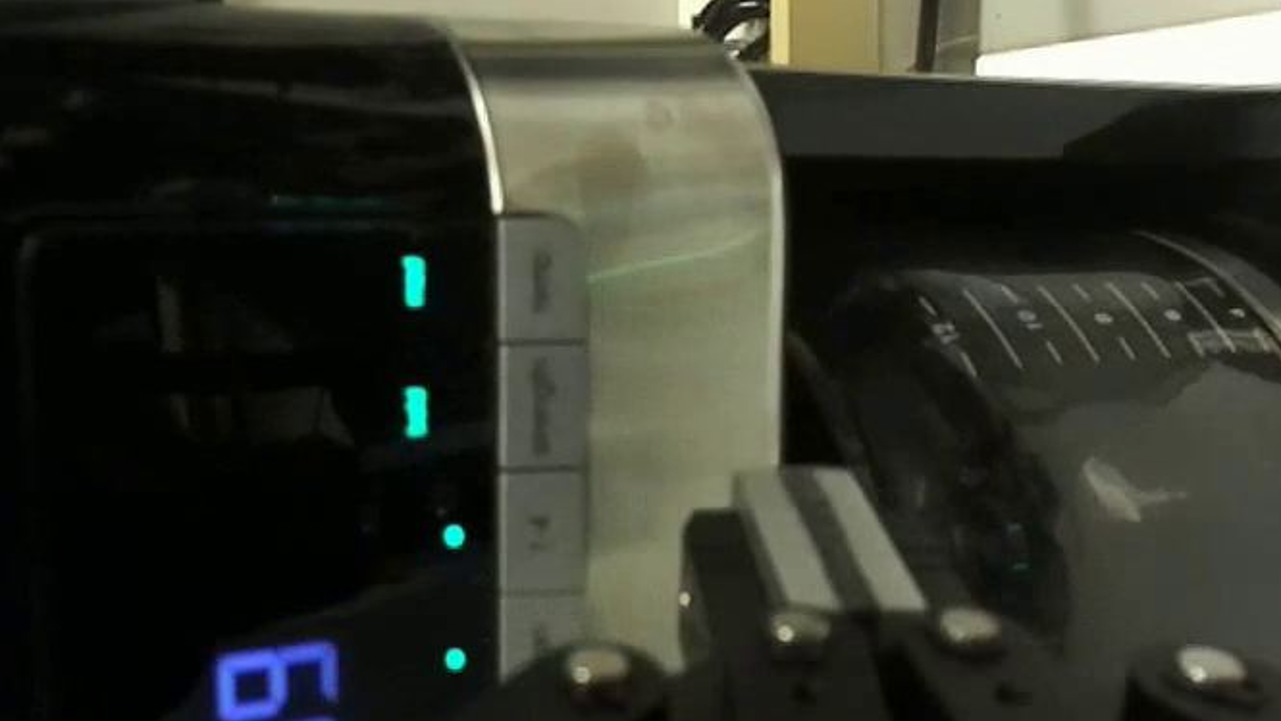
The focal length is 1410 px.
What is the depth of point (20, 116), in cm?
15.9
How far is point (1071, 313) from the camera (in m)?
0.280
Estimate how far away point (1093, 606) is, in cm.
25.9
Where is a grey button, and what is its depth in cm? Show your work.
Location: (544, 369)
Edge pixels: (543, 346), (543, 467)
Size in the image = 467 − 346 = 121 px
Physical size ≈ 1.6 cm
Depth = focal length × physical size ÷ size in the image = 1410 × 1.6 ÷ 121 = 18.6 cm
